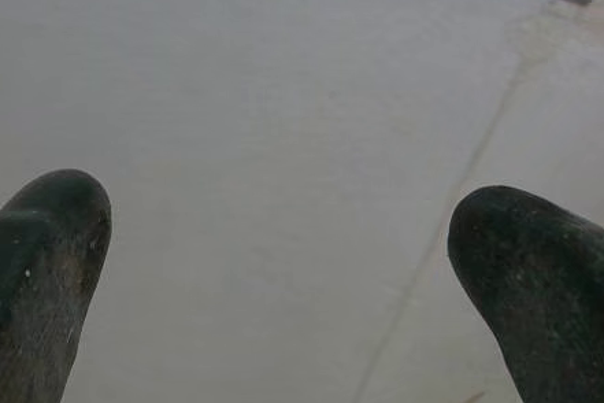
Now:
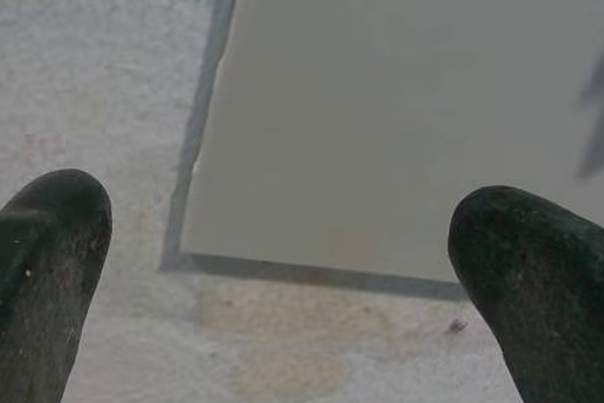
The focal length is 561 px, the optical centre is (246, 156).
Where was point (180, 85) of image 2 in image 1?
out of view
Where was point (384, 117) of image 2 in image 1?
out of view
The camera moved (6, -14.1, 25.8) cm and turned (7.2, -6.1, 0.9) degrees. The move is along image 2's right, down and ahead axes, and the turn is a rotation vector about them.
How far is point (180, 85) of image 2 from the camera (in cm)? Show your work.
In image 1: out of view, so can't triangulate
Depth: about 13.8 cm
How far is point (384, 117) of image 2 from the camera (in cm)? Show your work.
In image 1: out of view, so can't triangulate
Depth: about 14.4 cm
